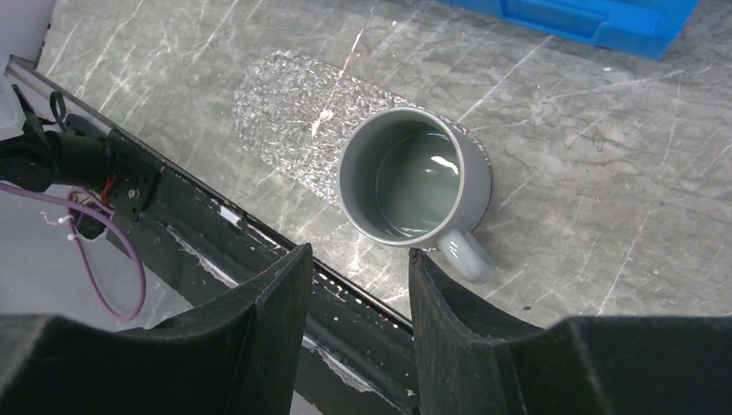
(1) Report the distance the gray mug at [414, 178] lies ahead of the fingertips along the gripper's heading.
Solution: 0.144m
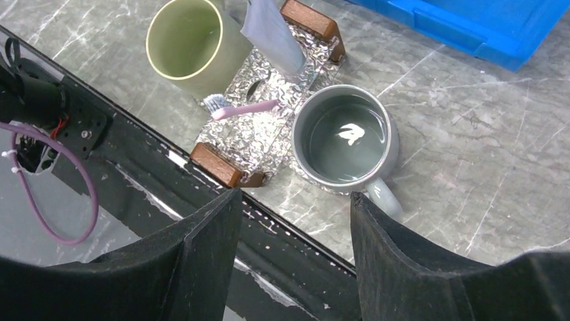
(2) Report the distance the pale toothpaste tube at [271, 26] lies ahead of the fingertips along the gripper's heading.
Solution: 0.165m
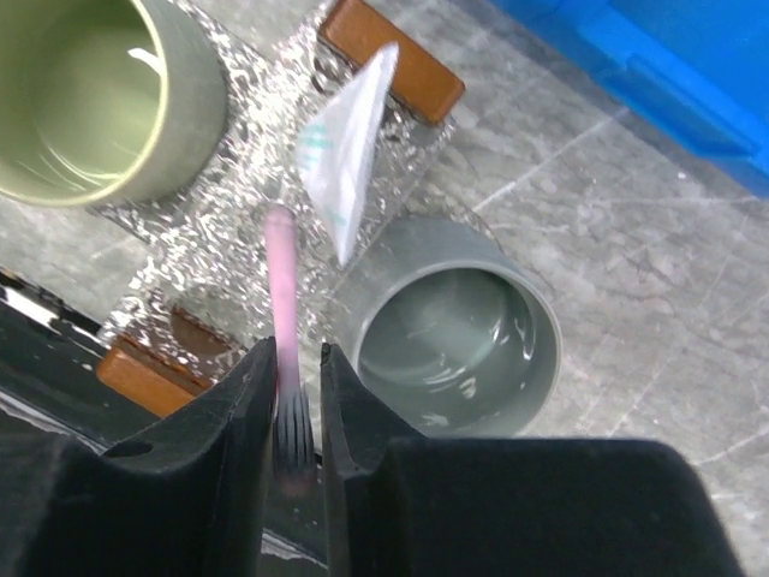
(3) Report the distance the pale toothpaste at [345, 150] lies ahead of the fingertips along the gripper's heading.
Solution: 0.025m
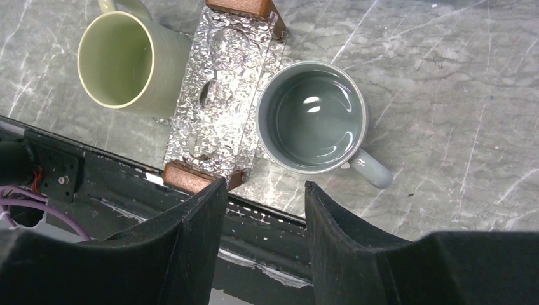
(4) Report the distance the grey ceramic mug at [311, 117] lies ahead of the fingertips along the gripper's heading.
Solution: 0.137m
